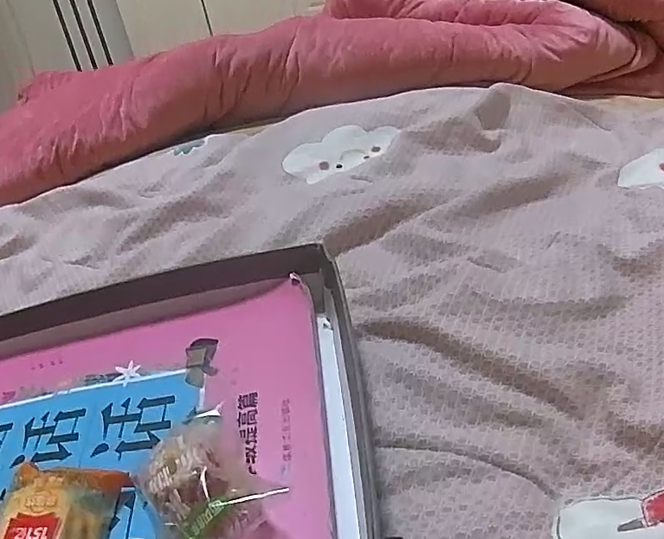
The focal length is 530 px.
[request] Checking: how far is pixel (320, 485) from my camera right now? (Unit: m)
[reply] About 0.189 m from the camera.
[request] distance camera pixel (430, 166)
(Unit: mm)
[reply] 398 mm or so.
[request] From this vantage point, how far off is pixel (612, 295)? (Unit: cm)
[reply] Its depth is about 24.5 cm.
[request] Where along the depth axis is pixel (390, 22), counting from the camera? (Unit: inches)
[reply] Approximately 27.3 in.
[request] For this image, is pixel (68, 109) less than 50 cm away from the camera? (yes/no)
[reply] No
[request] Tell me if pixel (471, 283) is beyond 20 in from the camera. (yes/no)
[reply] No
